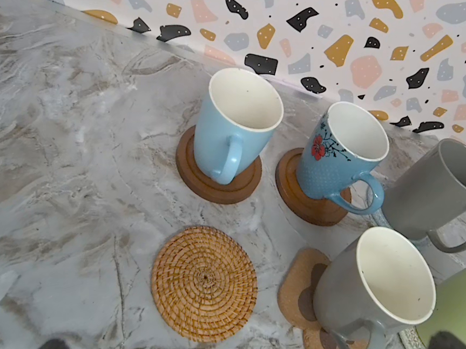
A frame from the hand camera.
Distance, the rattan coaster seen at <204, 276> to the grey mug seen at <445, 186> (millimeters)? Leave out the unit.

291

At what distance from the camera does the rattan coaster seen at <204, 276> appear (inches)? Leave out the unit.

14.2

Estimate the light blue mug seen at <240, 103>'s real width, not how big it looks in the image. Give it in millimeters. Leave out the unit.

73

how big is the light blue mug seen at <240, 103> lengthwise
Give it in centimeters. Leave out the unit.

11.8

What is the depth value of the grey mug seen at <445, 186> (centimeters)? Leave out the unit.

42.4

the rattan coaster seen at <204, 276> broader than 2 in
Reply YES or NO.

YES

